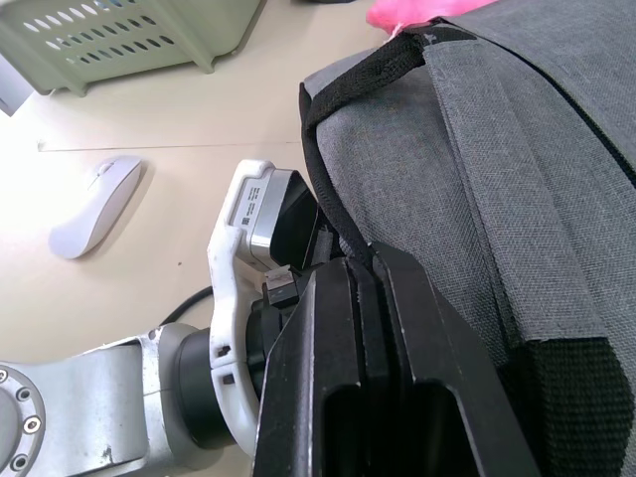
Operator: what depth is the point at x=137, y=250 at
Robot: 303 millimeters.
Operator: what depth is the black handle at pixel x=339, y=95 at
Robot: 142 millimeters.
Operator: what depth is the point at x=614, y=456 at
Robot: 74 millimeters.
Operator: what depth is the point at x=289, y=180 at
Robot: 170 millimeters.
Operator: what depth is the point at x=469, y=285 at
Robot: 97 millimeters.
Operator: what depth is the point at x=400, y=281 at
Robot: 73 millimeters.
